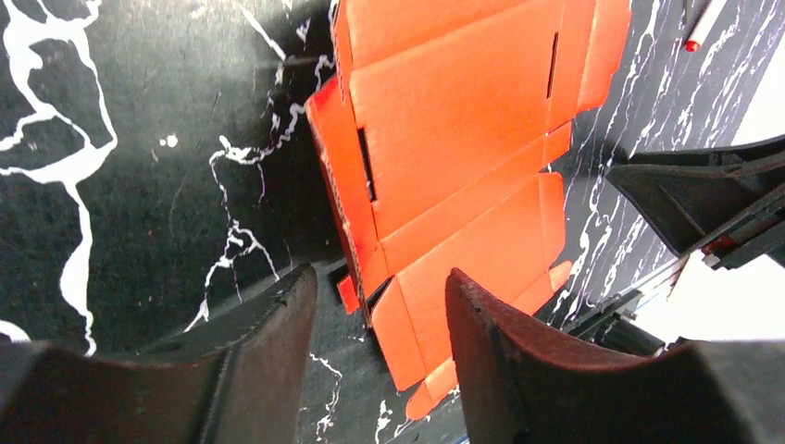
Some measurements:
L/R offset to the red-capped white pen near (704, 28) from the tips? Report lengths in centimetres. From here, 25.0 cm to the right.
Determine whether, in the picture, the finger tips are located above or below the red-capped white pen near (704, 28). In the picture, the finger tips are below the red-capped white pen near (704, 28).
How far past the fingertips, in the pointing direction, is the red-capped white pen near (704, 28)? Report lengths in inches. About 9.2 in along the axis.
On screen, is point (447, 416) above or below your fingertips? Point (447, 416) appears below the fingertips in the image.
